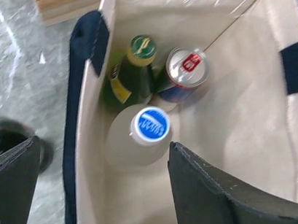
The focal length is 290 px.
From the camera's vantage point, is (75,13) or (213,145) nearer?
(213,145)

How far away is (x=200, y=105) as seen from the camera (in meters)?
0.409

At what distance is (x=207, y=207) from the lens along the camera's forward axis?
0.299 ft

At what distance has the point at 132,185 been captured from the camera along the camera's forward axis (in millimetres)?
419

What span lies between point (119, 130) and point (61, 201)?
20.0 cm

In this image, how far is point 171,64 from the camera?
335 mm

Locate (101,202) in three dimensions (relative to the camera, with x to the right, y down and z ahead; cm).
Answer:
(-6.5, 12.3, 38.2)

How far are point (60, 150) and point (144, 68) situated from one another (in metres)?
0.197

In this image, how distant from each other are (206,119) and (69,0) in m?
0.269

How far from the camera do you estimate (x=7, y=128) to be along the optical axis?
23.8 centimetres

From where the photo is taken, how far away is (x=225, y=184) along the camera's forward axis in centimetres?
9.2

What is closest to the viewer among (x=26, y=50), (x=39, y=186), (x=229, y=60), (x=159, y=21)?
(x=159, y=21)

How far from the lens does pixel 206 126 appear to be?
1.233 ft

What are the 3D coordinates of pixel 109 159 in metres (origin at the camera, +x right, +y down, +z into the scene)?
(-0.058, 0.070, 0.418)

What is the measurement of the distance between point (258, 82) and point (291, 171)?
0.088 metres

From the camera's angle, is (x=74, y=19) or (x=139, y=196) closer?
(x=139, y=196)

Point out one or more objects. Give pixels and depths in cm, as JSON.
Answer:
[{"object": "canvas bag", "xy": [204, 23], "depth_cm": 30.0}]

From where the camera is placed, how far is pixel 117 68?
12.72 inches
